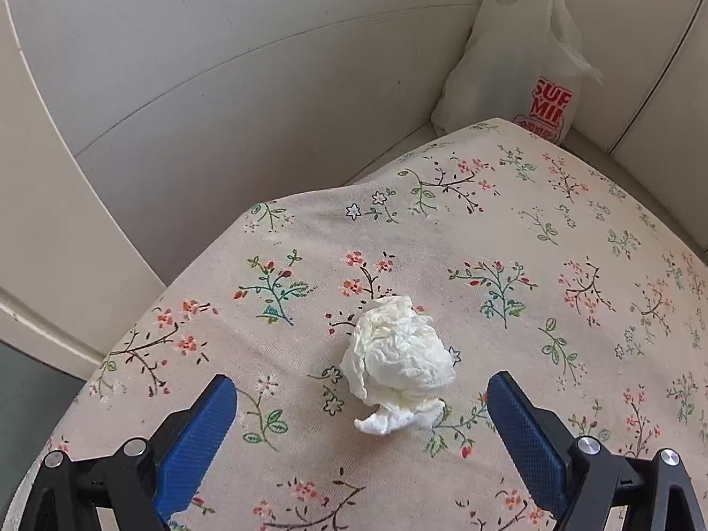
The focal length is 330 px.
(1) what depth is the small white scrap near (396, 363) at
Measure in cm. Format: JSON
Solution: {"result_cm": 13.5}
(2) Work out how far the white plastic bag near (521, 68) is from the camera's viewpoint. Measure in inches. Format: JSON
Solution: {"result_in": 17.4}
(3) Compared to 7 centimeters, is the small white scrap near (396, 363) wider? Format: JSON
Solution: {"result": false}
